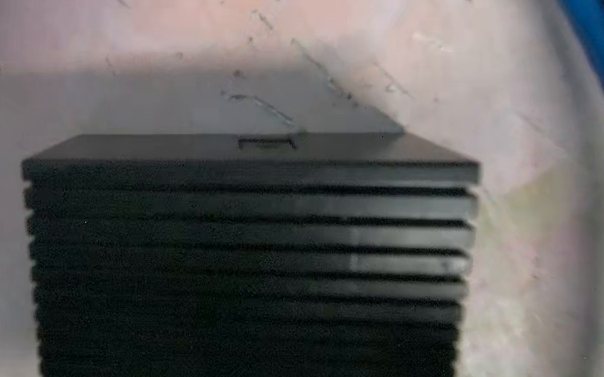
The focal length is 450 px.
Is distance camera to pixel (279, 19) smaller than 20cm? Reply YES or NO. YES
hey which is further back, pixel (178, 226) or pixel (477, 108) pixel (477, 108)
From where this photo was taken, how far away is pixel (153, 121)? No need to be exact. 9cm
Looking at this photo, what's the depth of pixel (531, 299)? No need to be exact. 11cm
